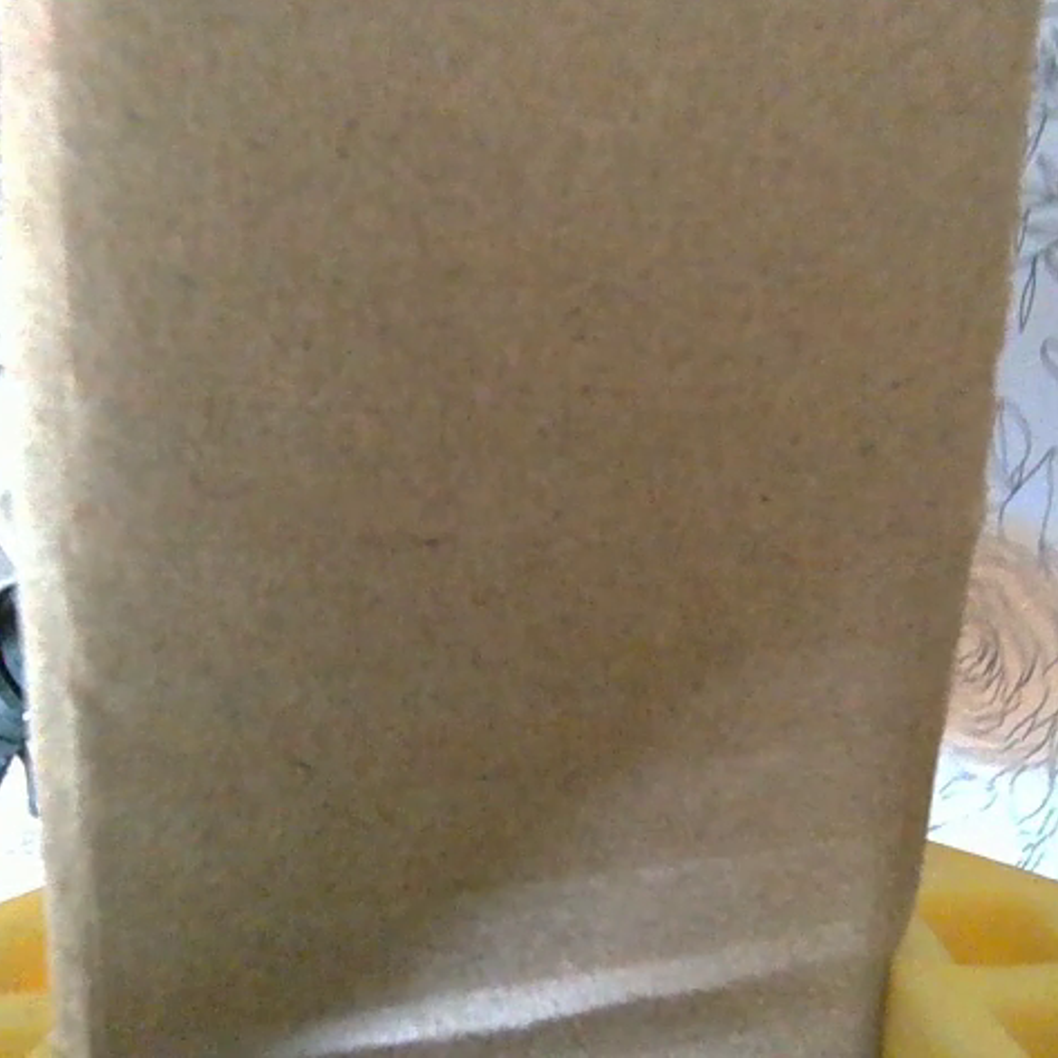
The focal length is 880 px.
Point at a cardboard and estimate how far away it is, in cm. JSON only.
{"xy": [511, 352], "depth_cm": 5.0}
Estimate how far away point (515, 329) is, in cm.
4.9
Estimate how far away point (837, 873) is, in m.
0.059
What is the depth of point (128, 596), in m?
0.049
